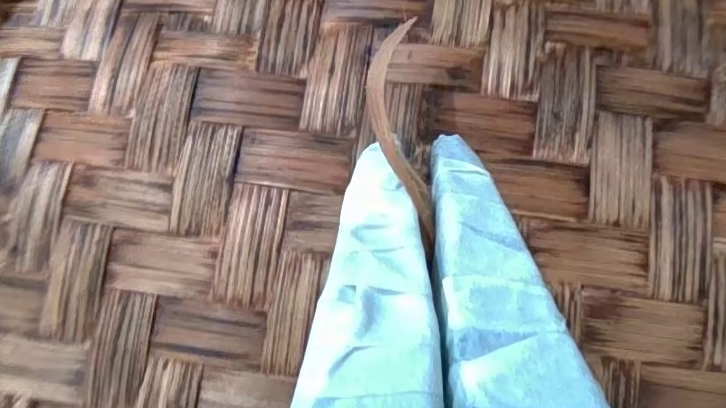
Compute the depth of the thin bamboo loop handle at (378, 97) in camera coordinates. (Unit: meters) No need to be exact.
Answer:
Roughly 0.14 meters.
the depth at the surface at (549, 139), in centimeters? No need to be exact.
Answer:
The surface at (549, 139) sits about 15 centimeters away.
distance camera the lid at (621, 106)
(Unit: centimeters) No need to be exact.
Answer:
The depth is 15 centimeters.
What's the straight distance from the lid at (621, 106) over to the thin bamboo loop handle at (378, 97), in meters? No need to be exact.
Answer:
0.06 meters or so.
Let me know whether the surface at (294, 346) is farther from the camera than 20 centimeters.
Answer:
No.
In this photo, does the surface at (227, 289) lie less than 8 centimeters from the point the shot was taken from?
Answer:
No.
